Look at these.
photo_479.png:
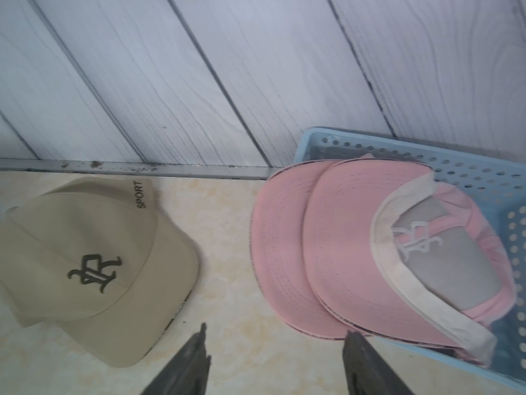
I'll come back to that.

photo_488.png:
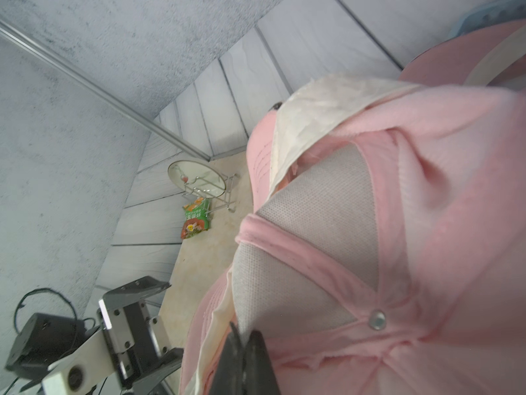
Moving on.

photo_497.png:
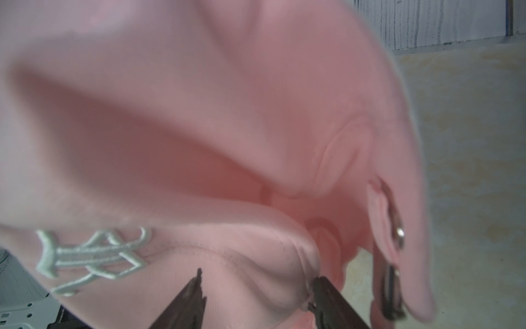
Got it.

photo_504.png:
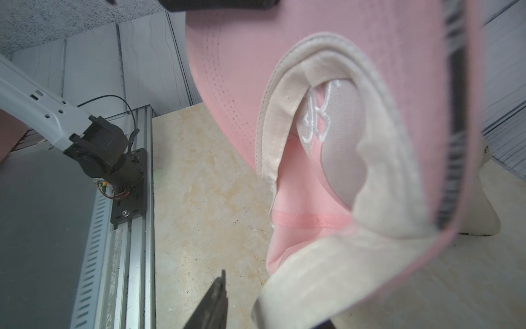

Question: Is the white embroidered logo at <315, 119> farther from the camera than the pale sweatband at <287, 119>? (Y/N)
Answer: N

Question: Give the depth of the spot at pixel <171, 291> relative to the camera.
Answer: 0.308 m

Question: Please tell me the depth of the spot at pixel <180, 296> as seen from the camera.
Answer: 0.302 m

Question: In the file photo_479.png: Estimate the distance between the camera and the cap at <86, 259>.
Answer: 0.253 m

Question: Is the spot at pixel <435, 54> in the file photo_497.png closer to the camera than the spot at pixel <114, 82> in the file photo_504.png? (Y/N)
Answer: Y

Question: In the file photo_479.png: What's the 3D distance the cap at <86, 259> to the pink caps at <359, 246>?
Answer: 0.292 m

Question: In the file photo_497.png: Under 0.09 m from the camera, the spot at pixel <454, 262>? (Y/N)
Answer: N

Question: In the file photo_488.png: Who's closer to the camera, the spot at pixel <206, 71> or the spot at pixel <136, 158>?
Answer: the spot at pixel <206, 71>

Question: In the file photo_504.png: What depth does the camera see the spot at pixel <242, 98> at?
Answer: 0.145 m

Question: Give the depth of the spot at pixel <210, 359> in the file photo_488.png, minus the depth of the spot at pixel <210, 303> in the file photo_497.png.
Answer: -0.021 m

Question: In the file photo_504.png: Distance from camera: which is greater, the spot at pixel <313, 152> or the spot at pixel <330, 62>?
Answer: the spot at pixel <313, 152>

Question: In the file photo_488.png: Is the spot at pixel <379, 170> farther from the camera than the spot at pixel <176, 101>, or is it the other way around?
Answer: the spot at pixel <176, 101>

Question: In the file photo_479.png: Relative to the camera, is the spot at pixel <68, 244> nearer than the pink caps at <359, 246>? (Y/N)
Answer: N

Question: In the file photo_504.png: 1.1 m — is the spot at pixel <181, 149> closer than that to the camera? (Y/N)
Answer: Y

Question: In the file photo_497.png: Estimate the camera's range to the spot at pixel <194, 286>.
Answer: 0.079 m

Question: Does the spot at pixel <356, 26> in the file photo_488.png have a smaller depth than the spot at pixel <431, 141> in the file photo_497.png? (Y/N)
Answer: N

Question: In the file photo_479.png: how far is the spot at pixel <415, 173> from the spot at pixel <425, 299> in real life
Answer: 0.120 m

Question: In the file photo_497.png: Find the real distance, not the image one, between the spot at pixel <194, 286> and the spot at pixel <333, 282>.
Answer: 0.153 m

